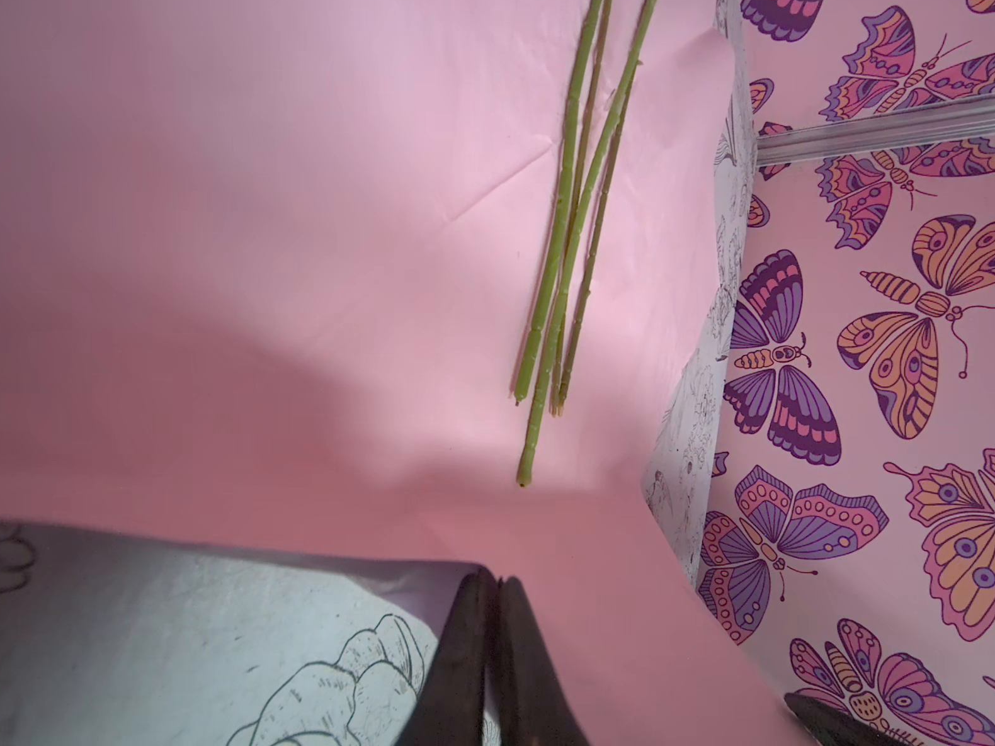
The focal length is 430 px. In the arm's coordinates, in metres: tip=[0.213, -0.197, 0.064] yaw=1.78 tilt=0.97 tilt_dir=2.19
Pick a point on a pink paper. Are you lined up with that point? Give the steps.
Pink paper: pixel (232, 196)
Where the gripper would land if lowered straight down: (338, 527)
Offset right in the picture ~ -0.024 m
Offset up in the picture ~ 0.084 m
Picture right, in the arm's axes = (cos(yaw), sin(yaw)) = (cos(1.78), sin(1.78)) = (-0.208, 0.978)
Picture up, in the arm's axes = (-sin(yaw), cos(yaw)) = (-0.978, -0.208)
Move = offset right * picture right + offset up * picture up = -0.024 * (-0.208, 0.978) + 0.084 * (-0.978, -0.208) = (-0.077, -0.041) m
Target = tip + move = (0.213, -0.197) + (-0.077, -0.041) = (0.136, -0.238) m
Length of the move = sqrt((-0.077)**2 + (-0.041)**2) = 0.087 m
Lined up (within 0.02 m)? 0.087 >= 0.02, so no
